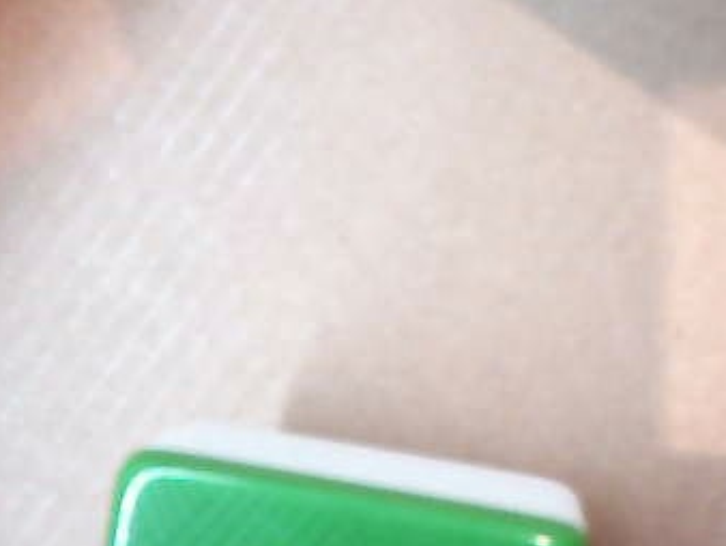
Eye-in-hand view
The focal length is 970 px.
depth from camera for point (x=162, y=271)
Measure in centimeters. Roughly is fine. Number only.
13

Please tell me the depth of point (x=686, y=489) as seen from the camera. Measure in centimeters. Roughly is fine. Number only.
11

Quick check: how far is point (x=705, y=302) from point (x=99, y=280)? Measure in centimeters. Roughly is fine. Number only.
8

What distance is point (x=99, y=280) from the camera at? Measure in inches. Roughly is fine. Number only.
5

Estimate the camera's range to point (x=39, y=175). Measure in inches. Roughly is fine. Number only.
5

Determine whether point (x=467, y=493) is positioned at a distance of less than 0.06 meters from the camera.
No.

